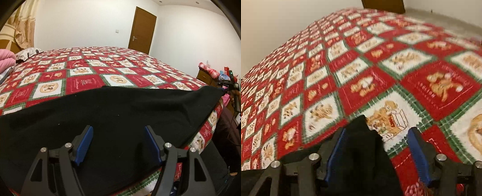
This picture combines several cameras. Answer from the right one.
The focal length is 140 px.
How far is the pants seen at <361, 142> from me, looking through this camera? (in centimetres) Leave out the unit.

15.3

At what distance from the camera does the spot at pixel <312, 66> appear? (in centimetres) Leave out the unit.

49.6

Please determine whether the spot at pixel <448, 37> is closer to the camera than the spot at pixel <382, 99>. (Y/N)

N

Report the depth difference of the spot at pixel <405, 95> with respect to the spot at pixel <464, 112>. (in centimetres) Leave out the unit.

5.6

